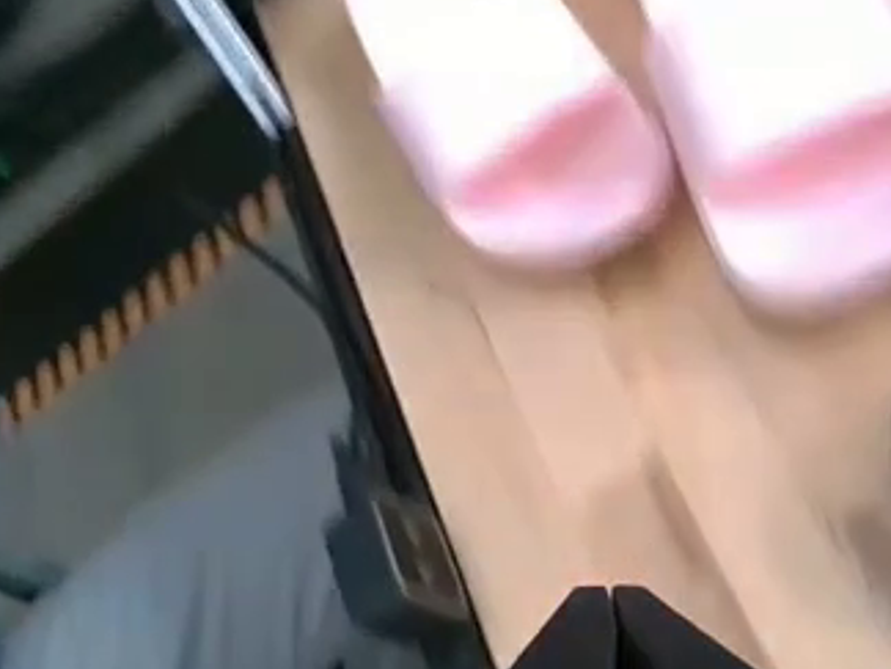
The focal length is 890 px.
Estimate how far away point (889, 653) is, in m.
0.290
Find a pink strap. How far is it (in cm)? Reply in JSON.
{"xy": [782, 64], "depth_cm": 32.0}
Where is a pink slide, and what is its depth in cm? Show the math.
Pixel: (526, 133)
Edges: (413, 163), (587, 36)
Apparent span = sqrt((587 - 413)**2 + (163 - 36)**2) = 215 px
True span ~ 9.2 cm
Depth = focal length * true span / apparent span = 890 * 9.2 / 215 = 38.1 cm
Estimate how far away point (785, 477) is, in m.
0.325
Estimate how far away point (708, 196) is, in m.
0.340
